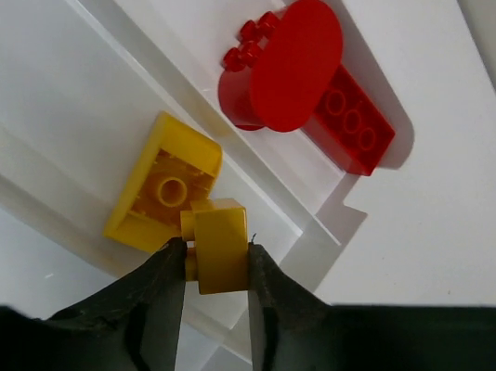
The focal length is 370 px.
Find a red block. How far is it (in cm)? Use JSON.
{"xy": [346, 127], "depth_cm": 20.0}
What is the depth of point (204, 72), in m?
0.18
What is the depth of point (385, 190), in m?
0.26
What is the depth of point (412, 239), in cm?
28.9
